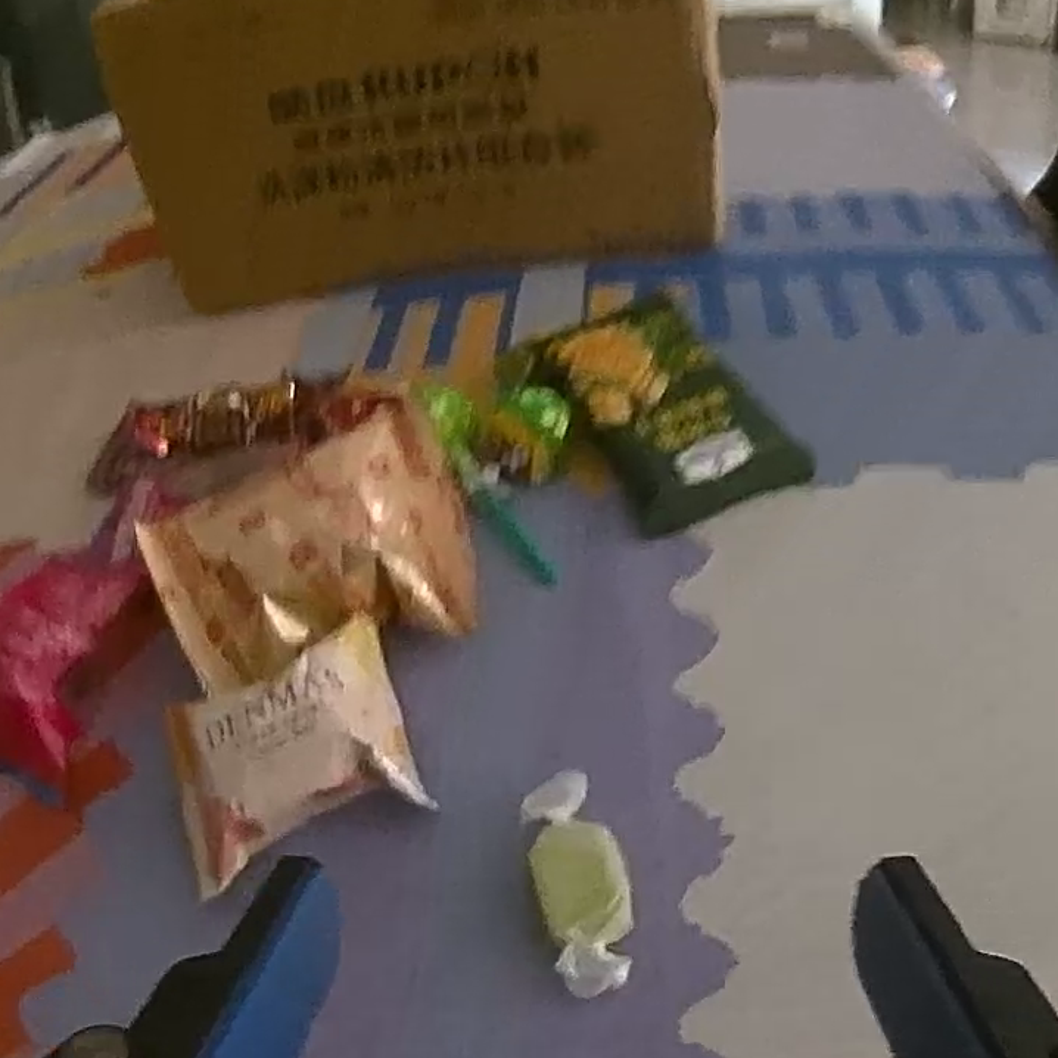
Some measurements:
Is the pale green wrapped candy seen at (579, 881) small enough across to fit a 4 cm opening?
Yep

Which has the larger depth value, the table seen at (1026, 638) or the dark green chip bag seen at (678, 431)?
The dark green chip bag

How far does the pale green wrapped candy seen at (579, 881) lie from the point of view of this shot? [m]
0.173 m

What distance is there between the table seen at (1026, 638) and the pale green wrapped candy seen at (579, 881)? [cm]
12.5 cm

